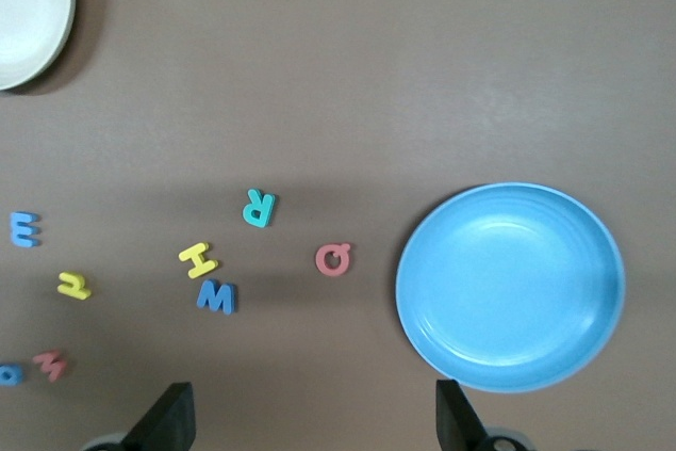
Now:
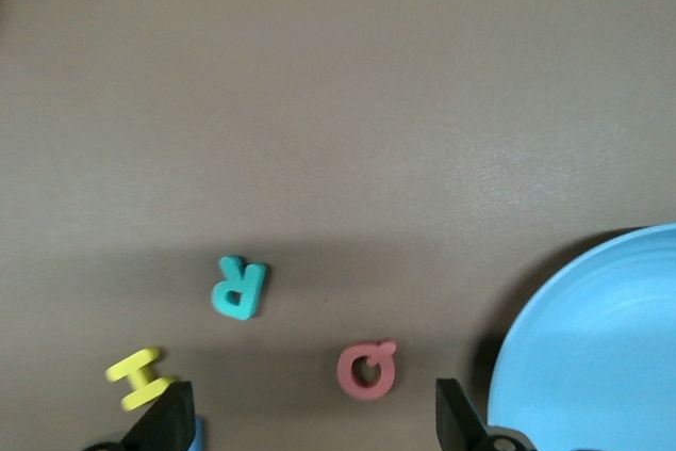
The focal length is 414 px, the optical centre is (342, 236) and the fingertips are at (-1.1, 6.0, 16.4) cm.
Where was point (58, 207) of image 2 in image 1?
[144, 153]
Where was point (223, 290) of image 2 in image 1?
[249, 209]
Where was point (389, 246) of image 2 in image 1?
[349, 187]
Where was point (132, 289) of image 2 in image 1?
[192, 207]
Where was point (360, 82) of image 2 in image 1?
[336, 81]
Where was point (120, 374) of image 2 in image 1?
[187, 257]
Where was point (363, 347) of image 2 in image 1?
[331, 246]
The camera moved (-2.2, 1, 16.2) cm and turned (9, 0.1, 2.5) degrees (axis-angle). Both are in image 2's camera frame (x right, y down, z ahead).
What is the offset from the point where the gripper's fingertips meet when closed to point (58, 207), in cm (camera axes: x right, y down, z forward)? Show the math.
Same point in image 1: (144, 153)
Lens distortion: small
Corrected for the turn = (144, 153) rotated by (-9, -0.1, -2.5) degrees = (145, 228)
Parallax in x = 145 − 58 = 87 px
Pixels from centre = 145 − 342 = -197 px
Depth = (focal length × move right − pixels from centre × move ahead) ÷ parallax = (414 × (-2.2) − (-197) × 16.2) ÷ 87 = (-910.8 − (-3191.4)) ÷ 87 = 2280.6 ÷ 87 = 26.2 cm
Right of the camera ≈ -18.3 cm
Down from the camera ≈ -1.9 cm
From the fingertips = (right, down, depth) − fingertips = (-18.3, -1.9, 26.2) − (-1.1, 6.0, 16.4) = (-17.2, -7.9, 9.8) cm
Between the fingers? no
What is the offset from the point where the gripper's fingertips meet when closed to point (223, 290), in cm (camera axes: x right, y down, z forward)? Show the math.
Same point in image 1: (249, 209)
Lens distortion: small
Corrected for the turn = (249, 209) rotated by (-9, -0.1, -2.5) degrees = (248, 278)
Parallax in x = 248 − 223 = 25 px
Pixels from centre = 248 − 342 = -94 px
Depth = (focal length × move right − pixels from centre × move ahead) ÷ parallax = (414 × (-2.2) − (-94) × 16.2) ÷ 25 = (-910.8 − (-1522.8)) ÷ 25 = 612 ÷ 25 = 24.5 cm
Right of the camera = (x − centre x) × depth ÷ focal length = (223 − 342) × 24.5 ÷ 414 = -7.0 cm
Down from the camera = (y − centre y) × depth ÷ focal length = (290 − 236) × 24.5 ÷ 414 = 3.2 cm
From the fingertips = (right, down, depth) − fingertips = (-7.0, 3.2, 24.5) − (-1.1, 6.0, 16.4) = (-5.9, -2.8, 8.1) cm
Between the fingers? no
